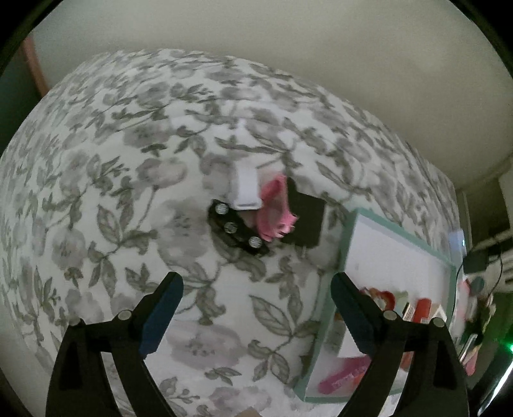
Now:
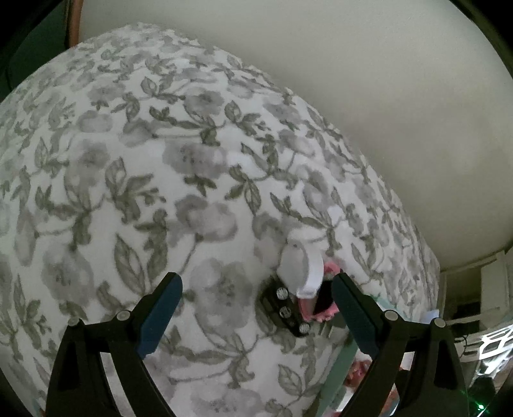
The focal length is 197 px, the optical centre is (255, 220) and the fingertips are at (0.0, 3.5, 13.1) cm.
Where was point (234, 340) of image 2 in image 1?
[196, 270]
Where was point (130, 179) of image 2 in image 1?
[102, 164]
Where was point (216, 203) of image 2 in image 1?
[167, 158]
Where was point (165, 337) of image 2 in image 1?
[136, 275]
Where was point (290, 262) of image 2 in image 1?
[233, 184]
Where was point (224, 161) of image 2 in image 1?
[170, 126]
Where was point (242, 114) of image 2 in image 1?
[185, 89]
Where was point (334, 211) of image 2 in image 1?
[285, 135]
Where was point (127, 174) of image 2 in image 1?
[101, 162]
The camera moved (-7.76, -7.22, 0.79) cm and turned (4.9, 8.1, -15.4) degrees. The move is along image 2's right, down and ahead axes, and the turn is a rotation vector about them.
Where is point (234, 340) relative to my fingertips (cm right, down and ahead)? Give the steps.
In image 1: (196, 270)
Lens distortion: noticeable, but triangulation still works here
Corrected for the turn = (196, 270) rotated by (-4.9, -8.1, 15.4) degrees = (148, 269)
Parallax in x = 148 − 234 = -86 px
Pixels from centre = 148 − 255 = -107 px
Depth = (focal length × move right − pixels from centre × move ahead) / parallax = (197 × (-7.76) − (-107) × 0.79) / (-86) = (-1528.72 − (-84.53)) / (-86) = -1444.19 / (-86) = 16.8 cm
Right of the camera ≈ -2.1 cm
Down from the camera ≈ 11.8 cm
From the fingertips = (right, down, depth) − fingertips = (-2.1, 11.8, 16.8) − (0.0, 3.5, 13.1) = (-2.1, 8.3, 3.7) cm
Between the fingers? no
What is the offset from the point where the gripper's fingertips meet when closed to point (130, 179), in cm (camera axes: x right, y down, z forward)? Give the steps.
In image 1: (102, 164)
Lens distortion: too large to triangulate
Estimated depth ≈ 17.3 cm
Right of the camera ≈ -13.2 cm
Down from the camera ≈ -4.3 cm
From the fingertips = (right, down, depth) − fingertips = (-13.2, -4.3, 17.3) − (0.0, 3.5, 13.1) = (-13.2, -7.8, 4.2) cm
Between the fingers? no
